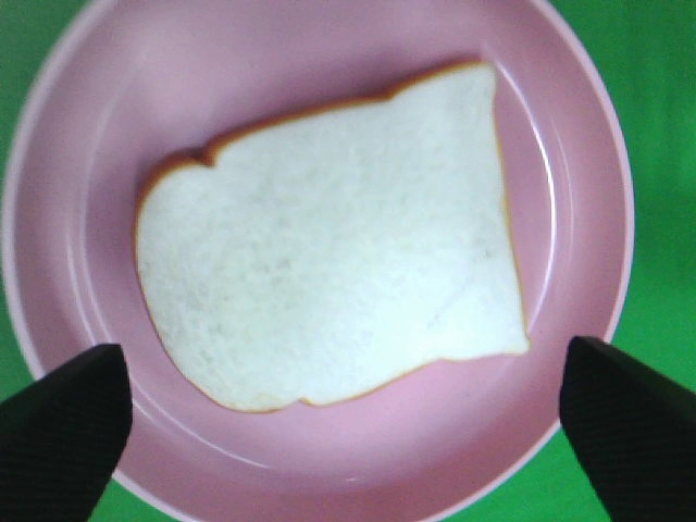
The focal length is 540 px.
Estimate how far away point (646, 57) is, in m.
0.22
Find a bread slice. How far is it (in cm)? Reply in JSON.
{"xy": [330, 260], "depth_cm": 18.6}
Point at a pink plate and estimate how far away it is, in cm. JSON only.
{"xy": [144, 81], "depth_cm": 17.1}
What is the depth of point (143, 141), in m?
0.18
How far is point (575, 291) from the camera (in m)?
0.22
